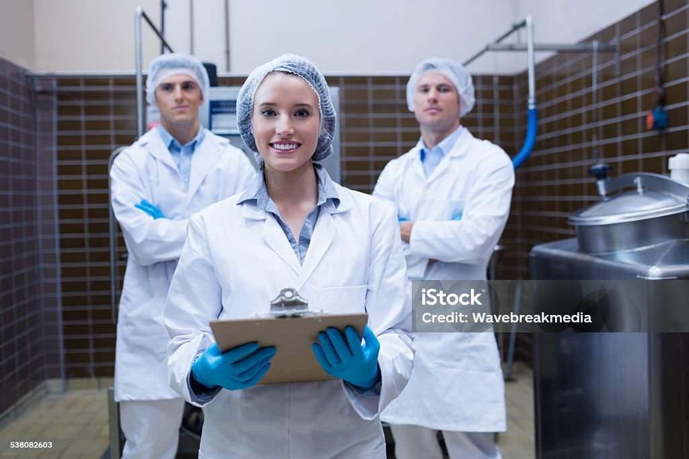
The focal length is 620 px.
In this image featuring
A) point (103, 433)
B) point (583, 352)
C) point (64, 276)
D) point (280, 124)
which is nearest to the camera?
point (280, 124)

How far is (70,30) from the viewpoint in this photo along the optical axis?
2588 millimetres

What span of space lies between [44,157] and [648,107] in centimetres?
295

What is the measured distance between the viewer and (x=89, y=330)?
11.1 ft

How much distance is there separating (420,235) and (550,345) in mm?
537

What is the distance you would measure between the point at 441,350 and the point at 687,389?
661mm

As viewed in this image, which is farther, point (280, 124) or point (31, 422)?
point (31, 422)

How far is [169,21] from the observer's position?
9.18 ft

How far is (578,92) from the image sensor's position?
2.96m

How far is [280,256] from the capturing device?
111 cm

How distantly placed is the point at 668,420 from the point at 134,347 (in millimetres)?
1526

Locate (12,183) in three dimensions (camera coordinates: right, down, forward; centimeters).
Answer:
(-151, -21, 281)

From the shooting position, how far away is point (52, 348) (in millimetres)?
3242

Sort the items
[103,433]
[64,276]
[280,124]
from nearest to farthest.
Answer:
[280,124] < [103,433] < [64,276]

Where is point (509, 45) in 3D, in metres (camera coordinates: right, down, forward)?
(0.72, -0.80, 2.70)

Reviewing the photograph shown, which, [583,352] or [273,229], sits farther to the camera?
[583,352]

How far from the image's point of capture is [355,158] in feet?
11.5

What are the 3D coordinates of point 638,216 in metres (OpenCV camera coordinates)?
(0.76, -0.03, 1.61)

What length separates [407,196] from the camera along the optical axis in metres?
2.08

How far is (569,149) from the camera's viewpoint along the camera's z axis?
307 cm

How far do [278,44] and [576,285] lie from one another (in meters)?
1.60

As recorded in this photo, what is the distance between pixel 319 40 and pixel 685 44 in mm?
1505

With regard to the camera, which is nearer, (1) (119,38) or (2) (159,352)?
(2) (159,352)
